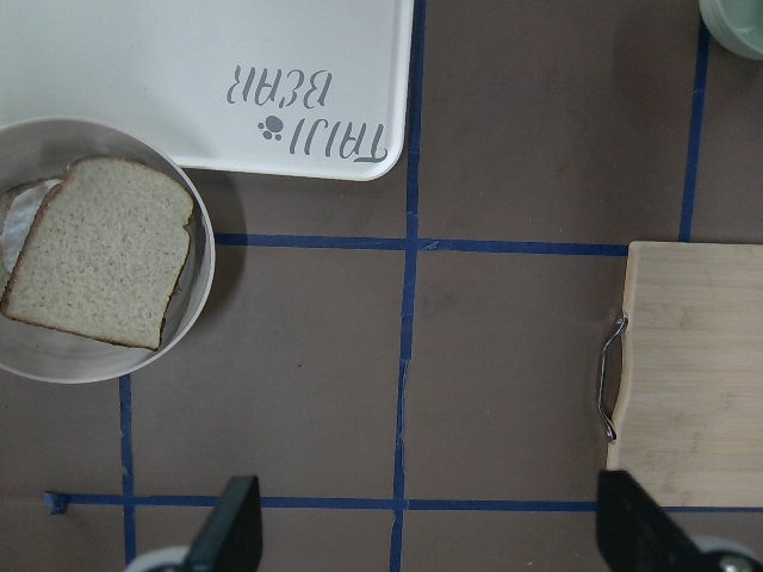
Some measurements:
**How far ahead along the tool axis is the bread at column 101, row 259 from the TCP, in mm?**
273

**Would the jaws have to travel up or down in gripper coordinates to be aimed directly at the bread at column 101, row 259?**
up

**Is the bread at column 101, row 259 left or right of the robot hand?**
left

